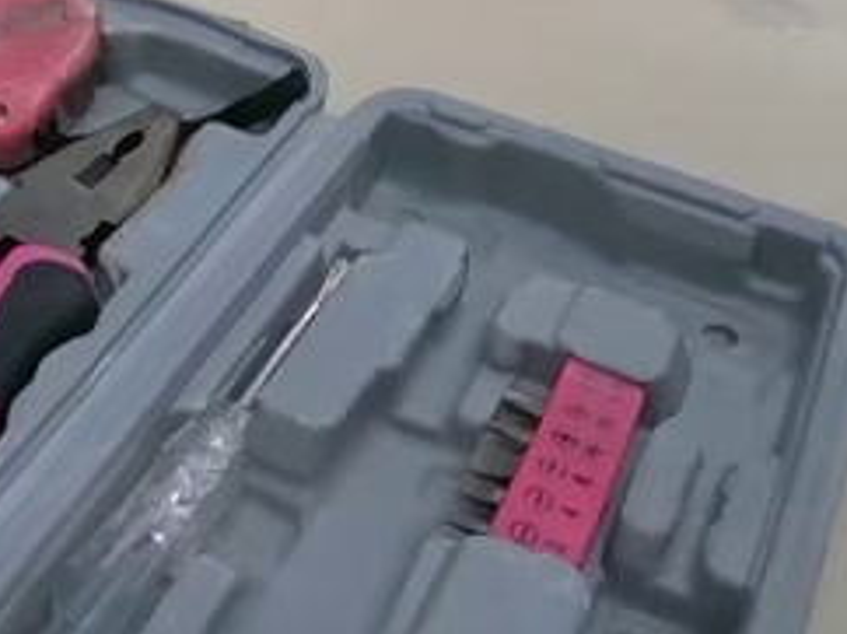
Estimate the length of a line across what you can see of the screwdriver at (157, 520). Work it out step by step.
Real size ≈ 1.5 cm
Opposite edges: (124, 497), (196, 547)
Apparent size = √((196 − 124)² + (547 − 497)²) = 88 px
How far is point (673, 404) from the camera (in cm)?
25.8
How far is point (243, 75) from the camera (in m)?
0.327
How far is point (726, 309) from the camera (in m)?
0.284
